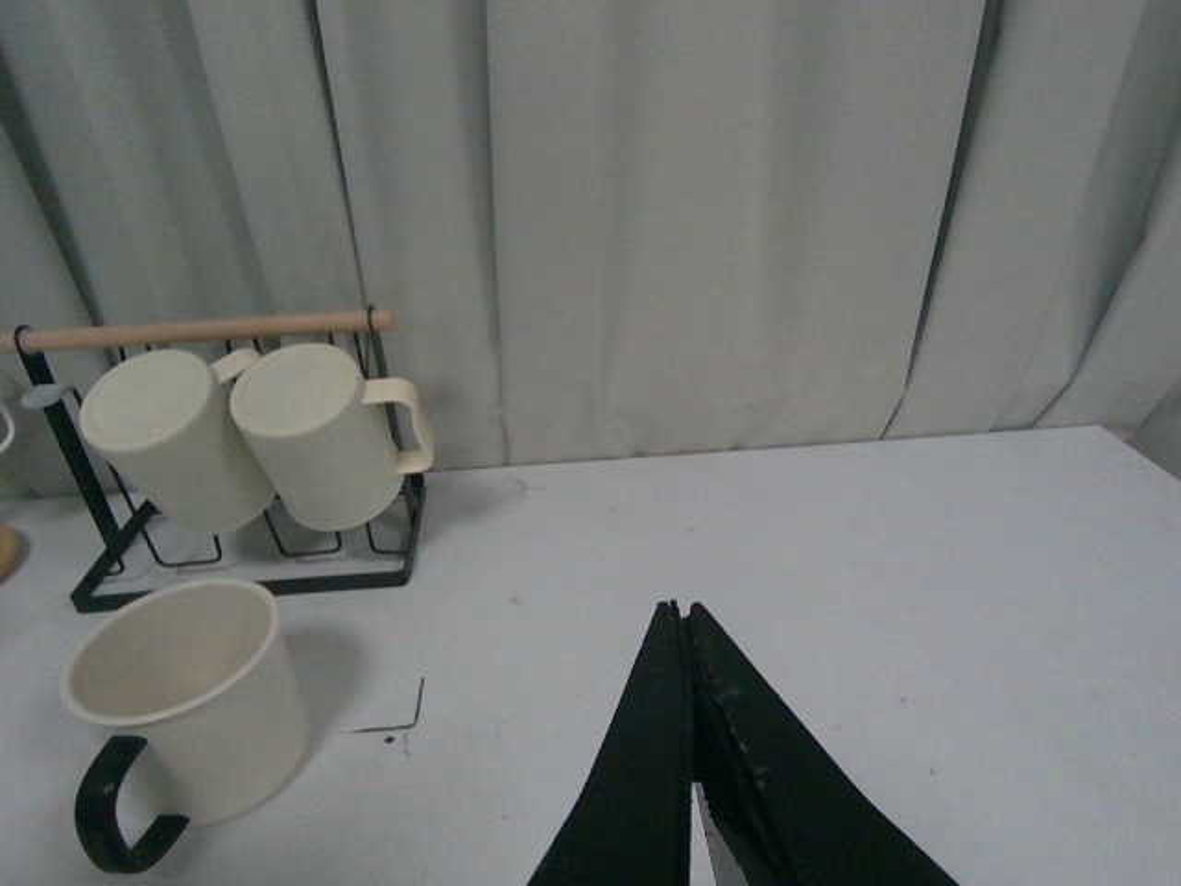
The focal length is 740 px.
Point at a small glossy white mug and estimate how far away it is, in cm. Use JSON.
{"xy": [154, 416], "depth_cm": 40.5}
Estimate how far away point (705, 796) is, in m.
0.083
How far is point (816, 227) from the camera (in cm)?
52.6
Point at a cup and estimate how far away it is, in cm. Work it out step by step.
Pixel: (187, 683)
Endpoints: (143, 598), (206, 824)
Apparent size = sqrt((206 - 143)^2 + (824 - 598)^2) = 235 px
Real size: about 11.4 cm
Distance = focal length * real size / apparent size = 740 * 11.4 / 235 = 35.9 cm
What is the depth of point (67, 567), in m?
0.542
